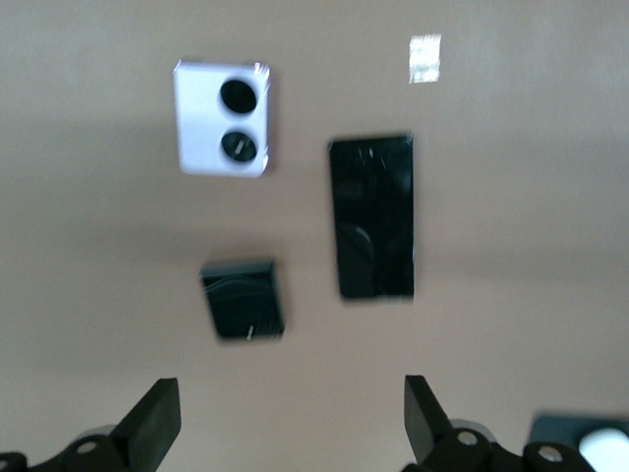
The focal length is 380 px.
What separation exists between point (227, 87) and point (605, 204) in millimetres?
344

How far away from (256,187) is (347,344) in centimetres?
18.8

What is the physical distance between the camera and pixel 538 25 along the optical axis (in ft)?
0.956

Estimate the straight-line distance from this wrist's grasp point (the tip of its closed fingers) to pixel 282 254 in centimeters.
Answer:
21.0

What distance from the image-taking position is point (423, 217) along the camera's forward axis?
0.349 meters

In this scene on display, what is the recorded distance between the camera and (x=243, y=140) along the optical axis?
318 mm

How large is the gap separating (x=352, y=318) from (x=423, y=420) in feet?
0.878

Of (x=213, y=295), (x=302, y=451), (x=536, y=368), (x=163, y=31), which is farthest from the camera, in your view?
(x=302, y=451)

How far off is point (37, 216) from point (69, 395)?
0.217m

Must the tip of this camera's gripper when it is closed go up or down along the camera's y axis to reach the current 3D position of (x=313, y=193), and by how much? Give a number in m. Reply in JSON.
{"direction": "up", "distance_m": 0.105}

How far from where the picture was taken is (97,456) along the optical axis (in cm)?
9.9

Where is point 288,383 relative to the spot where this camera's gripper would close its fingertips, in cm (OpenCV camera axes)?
(-2.2, 9.6, 25.5)

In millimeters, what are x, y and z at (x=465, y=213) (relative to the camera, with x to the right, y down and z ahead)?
(135, -24, 346)

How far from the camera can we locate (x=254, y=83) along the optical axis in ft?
0.995

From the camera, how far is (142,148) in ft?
1.101

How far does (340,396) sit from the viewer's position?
0.423 m

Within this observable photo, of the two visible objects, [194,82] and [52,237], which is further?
[52,237]

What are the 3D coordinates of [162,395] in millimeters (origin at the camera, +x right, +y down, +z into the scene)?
(-55, 55, 134)

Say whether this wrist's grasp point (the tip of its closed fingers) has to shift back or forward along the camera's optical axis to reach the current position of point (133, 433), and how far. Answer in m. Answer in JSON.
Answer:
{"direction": "back", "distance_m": 0.050}

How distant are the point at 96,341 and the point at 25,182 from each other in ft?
0.579

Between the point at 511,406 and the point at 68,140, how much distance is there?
1.710 feet

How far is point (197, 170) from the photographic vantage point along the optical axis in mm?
330

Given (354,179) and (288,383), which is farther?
(288,383)

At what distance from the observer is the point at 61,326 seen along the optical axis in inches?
15.88

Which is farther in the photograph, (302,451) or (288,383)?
(302,451)

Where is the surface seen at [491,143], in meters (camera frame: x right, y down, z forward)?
(0.149, -0.083, 0.324)

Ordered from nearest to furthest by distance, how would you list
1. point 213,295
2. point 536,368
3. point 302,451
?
1. point 213,295
2. point 536,368
3. point 302,451
